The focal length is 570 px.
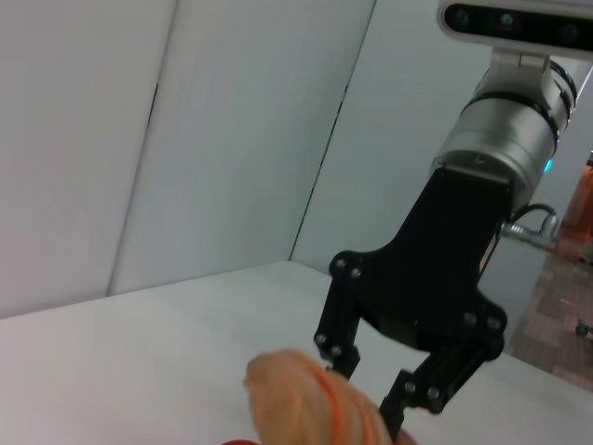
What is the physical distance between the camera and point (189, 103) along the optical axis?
56.9 centimetres

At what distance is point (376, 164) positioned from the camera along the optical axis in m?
0.853

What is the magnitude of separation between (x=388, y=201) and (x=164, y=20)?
45.1 centimetres

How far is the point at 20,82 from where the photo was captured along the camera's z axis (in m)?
0.408

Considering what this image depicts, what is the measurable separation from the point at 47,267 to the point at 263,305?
0.257 metres

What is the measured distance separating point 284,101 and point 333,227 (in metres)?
0.241

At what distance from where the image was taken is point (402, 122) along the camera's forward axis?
2.733ft

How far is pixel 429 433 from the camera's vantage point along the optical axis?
0.490 metres

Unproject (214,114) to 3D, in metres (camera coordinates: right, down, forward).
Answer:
(-0.088, -0.117, 0.610)

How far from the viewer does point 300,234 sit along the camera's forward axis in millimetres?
913

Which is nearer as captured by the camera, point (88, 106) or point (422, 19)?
point (88, 106)

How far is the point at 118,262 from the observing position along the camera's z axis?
564mm

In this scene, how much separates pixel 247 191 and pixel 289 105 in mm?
125

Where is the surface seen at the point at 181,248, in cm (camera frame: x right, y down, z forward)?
(-13.0, 2.9, 64.5)

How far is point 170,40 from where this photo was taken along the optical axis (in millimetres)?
520

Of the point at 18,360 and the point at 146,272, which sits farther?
the point at 146,272

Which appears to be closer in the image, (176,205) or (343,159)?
(176,205)
